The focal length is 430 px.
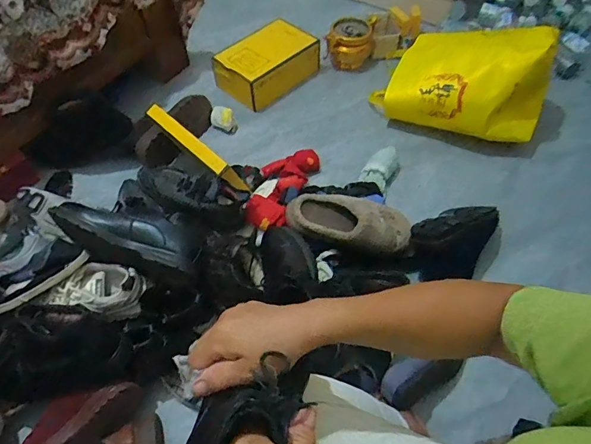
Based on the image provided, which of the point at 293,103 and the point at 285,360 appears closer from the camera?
the point at 285,360

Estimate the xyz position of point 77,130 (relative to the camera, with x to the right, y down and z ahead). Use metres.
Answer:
(-0.564, -0.238, 1.104)

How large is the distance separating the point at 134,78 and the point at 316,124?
50.9 centimetres

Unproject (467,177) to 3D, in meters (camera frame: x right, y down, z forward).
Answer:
(0.440, -0.113, 1.091)

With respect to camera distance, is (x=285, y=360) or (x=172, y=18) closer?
(x=285, y=360)

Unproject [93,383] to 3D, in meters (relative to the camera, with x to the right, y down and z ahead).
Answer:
(-0.349, 0.279, 0.737)

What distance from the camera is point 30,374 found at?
69.5 cm

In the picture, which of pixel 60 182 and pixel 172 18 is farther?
pixel 172 18

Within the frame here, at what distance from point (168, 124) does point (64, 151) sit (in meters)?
0.35

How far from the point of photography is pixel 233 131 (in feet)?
3.91

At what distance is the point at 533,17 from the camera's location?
1.36 metres

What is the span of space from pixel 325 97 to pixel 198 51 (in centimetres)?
48.9

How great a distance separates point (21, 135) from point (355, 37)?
36.96 inches

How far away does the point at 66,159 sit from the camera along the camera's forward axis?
1127 millimetres

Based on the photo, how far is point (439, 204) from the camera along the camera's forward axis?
107.2cm

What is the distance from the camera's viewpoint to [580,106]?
4.005 ft

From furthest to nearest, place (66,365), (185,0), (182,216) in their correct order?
(185,0)
(182,216)
(66,365)

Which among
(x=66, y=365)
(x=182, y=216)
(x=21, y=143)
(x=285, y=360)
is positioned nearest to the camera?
(x=285, y=360)

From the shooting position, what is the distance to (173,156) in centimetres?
111.5

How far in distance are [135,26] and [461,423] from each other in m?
1.22

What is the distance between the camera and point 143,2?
1117 mm

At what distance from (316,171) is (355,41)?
479 mm

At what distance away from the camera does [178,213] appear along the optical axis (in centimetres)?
88.1
